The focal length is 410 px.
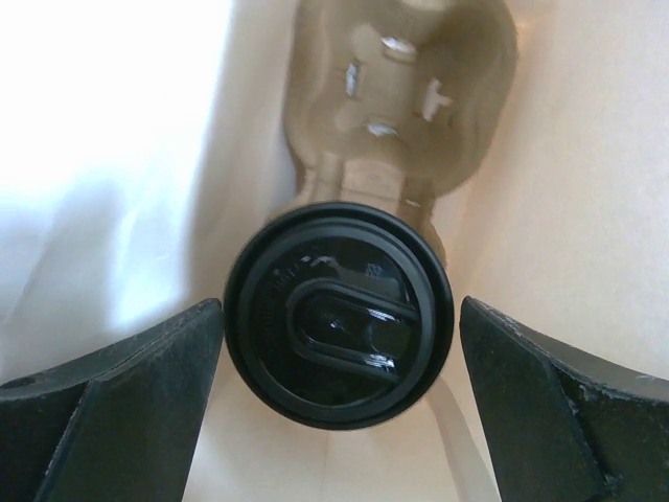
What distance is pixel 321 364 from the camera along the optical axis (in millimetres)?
143

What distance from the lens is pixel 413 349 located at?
0.468 ft

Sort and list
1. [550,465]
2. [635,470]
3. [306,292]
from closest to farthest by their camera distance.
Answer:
[635,470], [550,465], [306,292]

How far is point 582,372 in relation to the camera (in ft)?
0.261

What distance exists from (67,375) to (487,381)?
0.105m

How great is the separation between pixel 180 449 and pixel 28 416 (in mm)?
61

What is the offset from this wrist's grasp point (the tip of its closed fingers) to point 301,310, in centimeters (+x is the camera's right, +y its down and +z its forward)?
(-1.3, 0.0, -0.6)

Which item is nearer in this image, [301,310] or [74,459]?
[74,459]

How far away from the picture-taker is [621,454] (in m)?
0.063

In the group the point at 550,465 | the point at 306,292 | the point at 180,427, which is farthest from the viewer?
the point at 306,292

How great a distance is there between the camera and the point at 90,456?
72 mm

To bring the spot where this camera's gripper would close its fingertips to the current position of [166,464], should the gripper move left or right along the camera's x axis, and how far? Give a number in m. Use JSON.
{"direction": "left", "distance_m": 0.043}

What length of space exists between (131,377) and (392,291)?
85mm

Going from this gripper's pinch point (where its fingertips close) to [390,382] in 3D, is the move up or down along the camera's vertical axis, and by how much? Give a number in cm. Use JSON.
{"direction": "down", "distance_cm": 2.6}

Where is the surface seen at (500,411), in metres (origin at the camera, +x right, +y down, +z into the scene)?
(0.043, 0.042, 0.111)

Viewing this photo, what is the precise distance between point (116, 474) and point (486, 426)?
0.317ft

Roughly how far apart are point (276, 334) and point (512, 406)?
0.079 m

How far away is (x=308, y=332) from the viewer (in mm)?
144

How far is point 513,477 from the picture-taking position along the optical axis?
102 mm

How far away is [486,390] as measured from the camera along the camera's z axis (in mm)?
121

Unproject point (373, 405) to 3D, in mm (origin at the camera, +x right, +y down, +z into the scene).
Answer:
(11, 52, 144)

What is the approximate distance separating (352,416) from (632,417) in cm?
9.9

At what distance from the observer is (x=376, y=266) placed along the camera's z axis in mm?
143

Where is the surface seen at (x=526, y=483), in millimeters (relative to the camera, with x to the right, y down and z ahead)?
(43, 53, 95)

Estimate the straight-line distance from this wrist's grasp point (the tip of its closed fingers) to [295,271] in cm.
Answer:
2.1

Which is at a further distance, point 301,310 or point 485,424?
point 301,310
